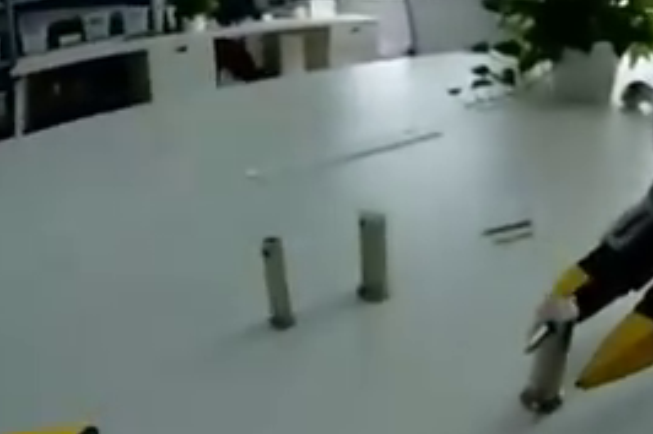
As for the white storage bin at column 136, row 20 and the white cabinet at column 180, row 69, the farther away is the white storage bin.
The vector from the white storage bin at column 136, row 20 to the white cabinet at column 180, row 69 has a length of 237.5 cm.
